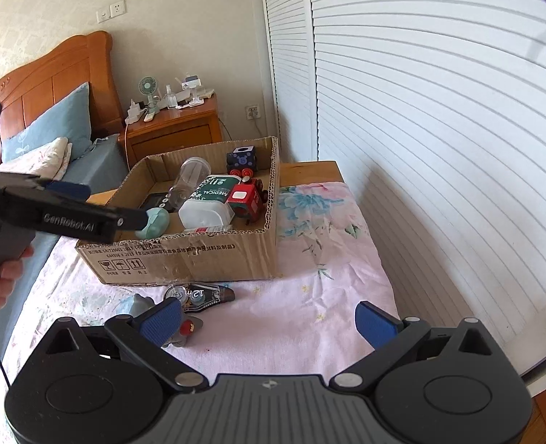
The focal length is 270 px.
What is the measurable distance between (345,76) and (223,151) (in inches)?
12.90

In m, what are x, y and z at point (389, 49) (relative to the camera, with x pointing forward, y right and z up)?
(0.345, 0.190, 0.284)

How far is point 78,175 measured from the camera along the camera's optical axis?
86.8 centimetres

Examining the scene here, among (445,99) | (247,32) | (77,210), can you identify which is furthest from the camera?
(247,32)

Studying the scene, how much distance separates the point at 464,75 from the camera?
22.4cm

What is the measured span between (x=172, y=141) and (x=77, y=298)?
97.1 centimetres

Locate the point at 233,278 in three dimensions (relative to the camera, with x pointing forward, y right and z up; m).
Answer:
(0.300, -0.044, -0.064)

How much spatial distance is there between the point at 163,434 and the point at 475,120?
1.190 ft

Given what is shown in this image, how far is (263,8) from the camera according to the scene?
110.1 cm

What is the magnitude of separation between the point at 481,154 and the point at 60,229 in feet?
1.318

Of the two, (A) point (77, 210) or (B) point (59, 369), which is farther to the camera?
(A) point (77, 210)

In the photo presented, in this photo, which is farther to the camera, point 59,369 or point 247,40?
point 247,40

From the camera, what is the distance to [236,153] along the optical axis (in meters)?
0.435

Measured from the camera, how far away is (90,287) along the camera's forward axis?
12.71 inches

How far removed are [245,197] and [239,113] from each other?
1352 millimetres

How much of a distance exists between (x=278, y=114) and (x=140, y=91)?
805mm

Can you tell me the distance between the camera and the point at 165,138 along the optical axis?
1.115 metres

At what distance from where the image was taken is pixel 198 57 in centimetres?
124.7

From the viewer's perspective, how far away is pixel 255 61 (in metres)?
1.332

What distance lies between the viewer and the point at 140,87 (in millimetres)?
1119

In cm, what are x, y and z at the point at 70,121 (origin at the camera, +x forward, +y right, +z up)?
(94.1, -95.0, 49.3)

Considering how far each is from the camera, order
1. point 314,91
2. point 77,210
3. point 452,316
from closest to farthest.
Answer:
point 77,210 → point 452,316 → point 314,91
